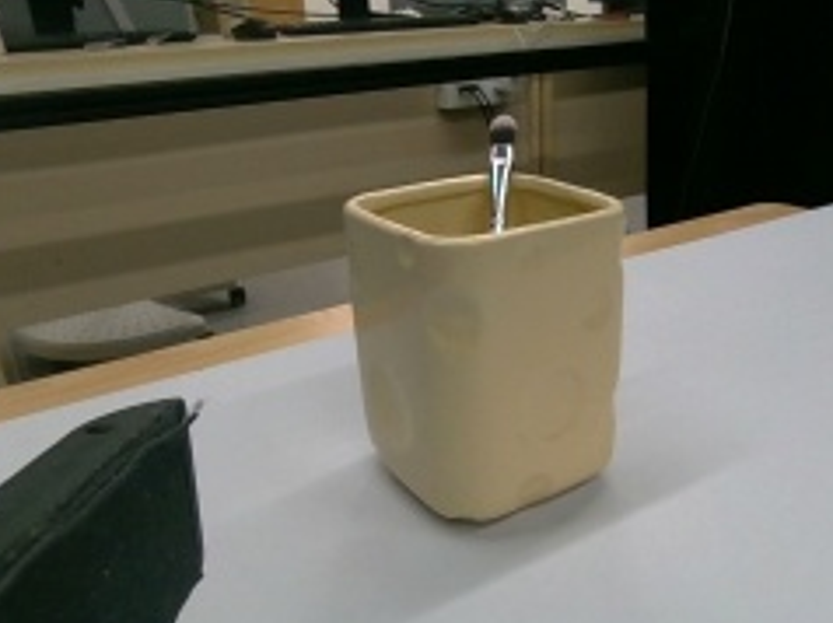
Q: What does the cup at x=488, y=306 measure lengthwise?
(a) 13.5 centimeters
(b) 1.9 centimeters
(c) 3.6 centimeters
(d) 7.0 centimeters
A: a
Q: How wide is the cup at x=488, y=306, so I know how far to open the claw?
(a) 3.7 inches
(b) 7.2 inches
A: a
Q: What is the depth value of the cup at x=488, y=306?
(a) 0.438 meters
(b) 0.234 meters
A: b
